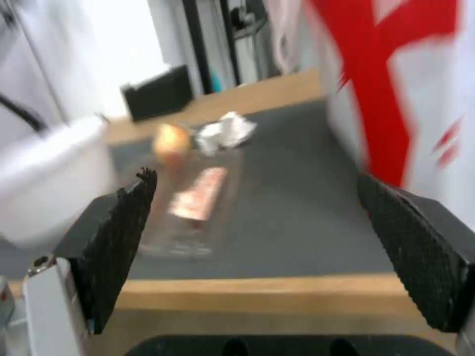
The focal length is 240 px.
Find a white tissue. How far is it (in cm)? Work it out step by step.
Location: (228, 132)
Edges: (200, 148), (247, 120)
Span in pixels = √((247 - 200)² + (148 - 120)²) = 55 px
Physical span ≈ 10.0 cm
Depth = focal length × physical span / span in pixels = 240 × 10.0 / 55 = 43.6 cm
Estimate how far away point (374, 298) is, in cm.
19.4
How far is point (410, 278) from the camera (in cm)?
8.8
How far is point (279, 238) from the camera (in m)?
0.266
